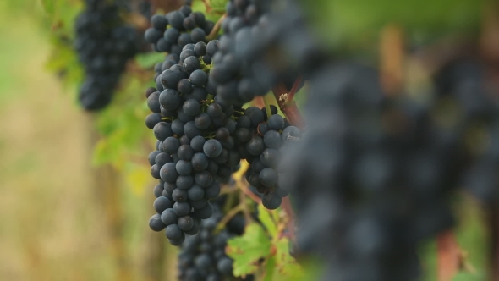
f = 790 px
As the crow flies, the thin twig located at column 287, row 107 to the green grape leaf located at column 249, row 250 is 18.4 cm.
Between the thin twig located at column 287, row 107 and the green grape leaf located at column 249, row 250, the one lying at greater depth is the green grape leaf.
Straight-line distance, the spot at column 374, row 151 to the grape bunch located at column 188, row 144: 20.6 cm.
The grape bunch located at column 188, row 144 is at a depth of 53.8 cm.
